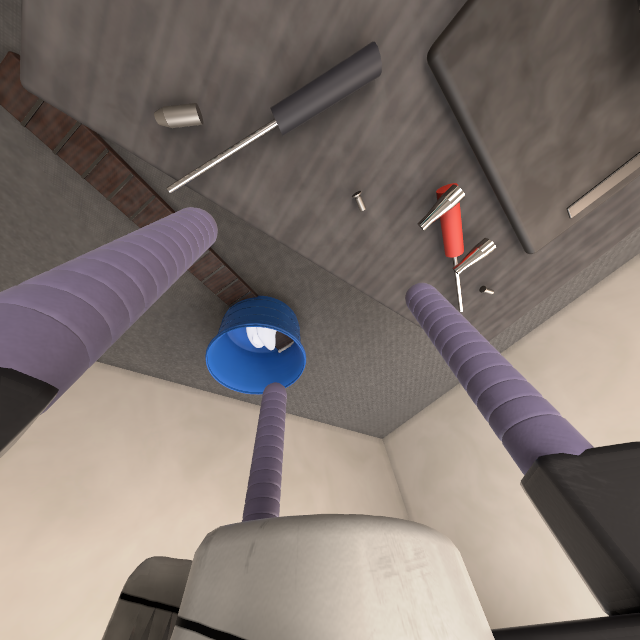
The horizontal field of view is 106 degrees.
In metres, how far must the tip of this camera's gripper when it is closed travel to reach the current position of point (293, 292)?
1.19

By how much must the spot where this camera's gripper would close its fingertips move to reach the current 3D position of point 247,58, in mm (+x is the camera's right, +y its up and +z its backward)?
(-72, 293, -130)

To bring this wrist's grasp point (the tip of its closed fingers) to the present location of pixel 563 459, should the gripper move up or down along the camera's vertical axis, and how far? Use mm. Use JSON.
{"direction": "down", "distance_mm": 36}

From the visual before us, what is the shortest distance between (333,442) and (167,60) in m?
2.24

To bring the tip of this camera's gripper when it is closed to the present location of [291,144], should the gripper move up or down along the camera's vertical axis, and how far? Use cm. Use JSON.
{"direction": "up", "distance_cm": 23.3}

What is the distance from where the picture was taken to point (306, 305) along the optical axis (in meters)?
1.38

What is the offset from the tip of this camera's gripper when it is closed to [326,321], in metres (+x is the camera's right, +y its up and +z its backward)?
(0.050, -0.014, -1.322)

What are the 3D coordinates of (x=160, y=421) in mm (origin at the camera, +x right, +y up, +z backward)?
(-937, -596, -1398)

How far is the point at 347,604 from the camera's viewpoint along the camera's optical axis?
0.03 m

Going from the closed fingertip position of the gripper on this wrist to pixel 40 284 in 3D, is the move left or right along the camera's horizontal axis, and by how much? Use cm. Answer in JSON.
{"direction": "left", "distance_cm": 3.8}

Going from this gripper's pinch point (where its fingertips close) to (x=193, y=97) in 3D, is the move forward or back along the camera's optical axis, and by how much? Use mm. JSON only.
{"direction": "forward", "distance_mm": 144}

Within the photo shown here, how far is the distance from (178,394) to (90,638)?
97.7 cm

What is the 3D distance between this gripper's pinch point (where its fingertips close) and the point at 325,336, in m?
1.40

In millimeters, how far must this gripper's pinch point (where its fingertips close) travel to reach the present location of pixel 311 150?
296

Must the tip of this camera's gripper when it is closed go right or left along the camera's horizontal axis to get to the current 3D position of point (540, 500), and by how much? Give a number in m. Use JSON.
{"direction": "right", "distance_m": 0.064}

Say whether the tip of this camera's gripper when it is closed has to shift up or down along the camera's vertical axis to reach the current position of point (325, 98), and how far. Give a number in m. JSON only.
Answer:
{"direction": "up", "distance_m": 0.254}

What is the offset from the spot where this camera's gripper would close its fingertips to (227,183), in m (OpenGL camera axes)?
(-0.121, 0.190, -0.198)

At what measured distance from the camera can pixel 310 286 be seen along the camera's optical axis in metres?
1.31

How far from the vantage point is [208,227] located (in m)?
0.10

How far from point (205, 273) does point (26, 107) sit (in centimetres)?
71.5
